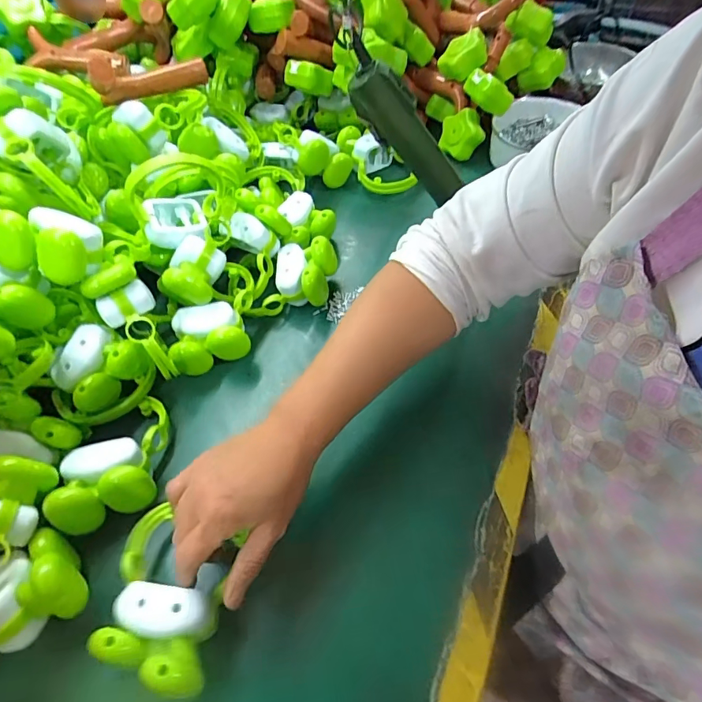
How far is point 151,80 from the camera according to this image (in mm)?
531

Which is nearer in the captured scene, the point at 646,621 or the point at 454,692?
the point at 646,621

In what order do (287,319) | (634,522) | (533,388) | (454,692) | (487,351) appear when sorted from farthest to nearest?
(287,319) → (487,351) → (533,388) → (454,692) → (634,522)

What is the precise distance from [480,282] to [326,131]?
0.50m

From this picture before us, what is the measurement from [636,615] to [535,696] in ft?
0.80

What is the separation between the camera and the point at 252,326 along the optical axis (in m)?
0.54

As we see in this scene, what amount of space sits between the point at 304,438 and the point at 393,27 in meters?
0.55

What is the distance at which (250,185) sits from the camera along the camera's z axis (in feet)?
2.03

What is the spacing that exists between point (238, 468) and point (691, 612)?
0.912 feet

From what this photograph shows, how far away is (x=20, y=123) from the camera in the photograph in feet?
1.37

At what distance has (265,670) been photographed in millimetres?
356

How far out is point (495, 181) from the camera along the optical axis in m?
0.34

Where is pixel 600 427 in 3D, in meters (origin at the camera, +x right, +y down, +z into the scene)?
(0.147, 0.045, 0.265)

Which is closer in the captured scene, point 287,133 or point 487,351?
point 487,351

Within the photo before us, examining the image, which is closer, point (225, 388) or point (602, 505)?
point (602, 505)

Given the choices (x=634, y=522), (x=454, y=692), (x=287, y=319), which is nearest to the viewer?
(x=634, y=522)

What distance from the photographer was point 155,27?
0.59 metres

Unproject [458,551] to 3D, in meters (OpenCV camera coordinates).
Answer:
(0.099, 0.185, 0.414)

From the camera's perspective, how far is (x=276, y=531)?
33.2 cm

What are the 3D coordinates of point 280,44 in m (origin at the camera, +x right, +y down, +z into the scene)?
(-0.092, -0.401, 0.589)

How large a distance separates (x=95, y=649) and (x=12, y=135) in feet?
1.44

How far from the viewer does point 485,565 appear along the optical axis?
1.213 ft

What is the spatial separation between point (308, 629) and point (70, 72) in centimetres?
70.1
